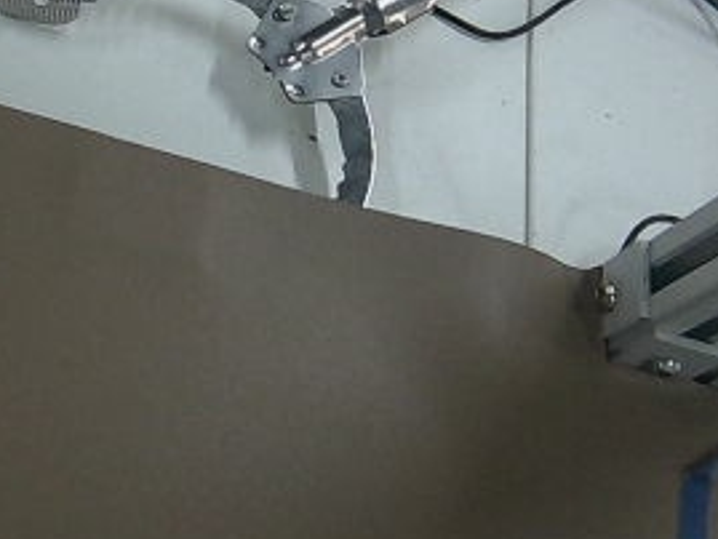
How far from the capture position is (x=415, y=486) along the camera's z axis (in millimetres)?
346

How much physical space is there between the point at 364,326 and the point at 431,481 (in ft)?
0.153

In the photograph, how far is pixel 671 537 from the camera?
0.375 meters

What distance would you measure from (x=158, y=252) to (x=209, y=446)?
56mm

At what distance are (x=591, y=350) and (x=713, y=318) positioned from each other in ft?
0.131

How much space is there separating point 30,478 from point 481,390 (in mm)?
134

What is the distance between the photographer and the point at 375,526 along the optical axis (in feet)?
1.103

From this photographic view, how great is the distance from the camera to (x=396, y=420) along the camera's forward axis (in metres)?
0.351

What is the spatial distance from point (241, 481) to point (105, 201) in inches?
3.34

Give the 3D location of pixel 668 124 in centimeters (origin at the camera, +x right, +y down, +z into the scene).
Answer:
(14.4, -6.9, 59.8)

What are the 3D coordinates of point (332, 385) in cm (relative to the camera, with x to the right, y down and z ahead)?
(-0.8, 3.2, 34.7)

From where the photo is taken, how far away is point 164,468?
317mm

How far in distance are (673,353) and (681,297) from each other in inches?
0.98

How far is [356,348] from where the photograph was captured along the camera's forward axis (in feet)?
1.164

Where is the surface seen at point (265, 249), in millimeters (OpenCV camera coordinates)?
(-27, -6, 355)

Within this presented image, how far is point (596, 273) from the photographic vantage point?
0.394 metres

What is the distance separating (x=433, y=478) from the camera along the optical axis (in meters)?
0.349

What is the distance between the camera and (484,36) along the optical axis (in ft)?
1.872
